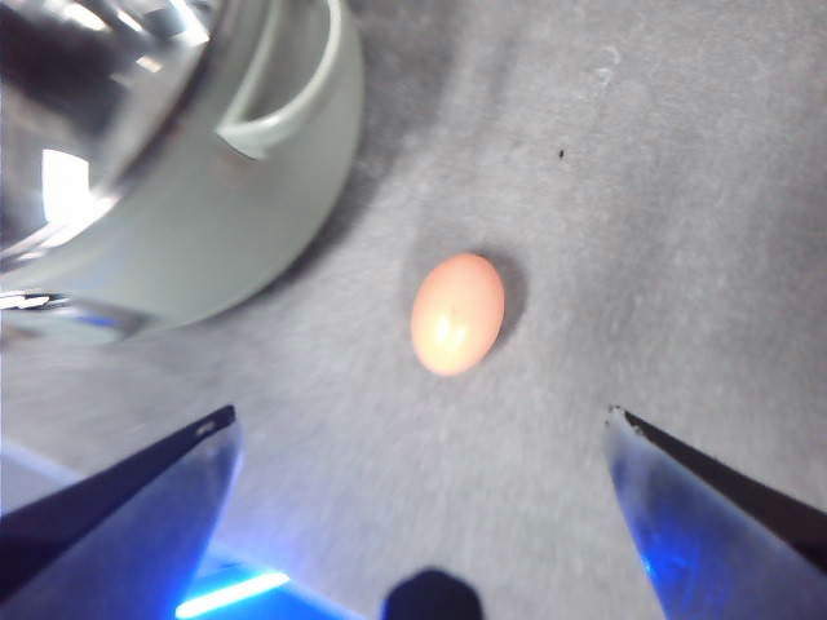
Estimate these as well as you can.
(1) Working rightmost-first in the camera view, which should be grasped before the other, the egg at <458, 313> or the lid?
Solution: The egg
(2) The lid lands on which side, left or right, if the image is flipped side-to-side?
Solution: Right
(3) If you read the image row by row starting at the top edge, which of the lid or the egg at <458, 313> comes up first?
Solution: The lid
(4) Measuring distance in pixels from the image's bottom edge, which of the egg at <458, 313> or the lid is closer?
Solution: The egg
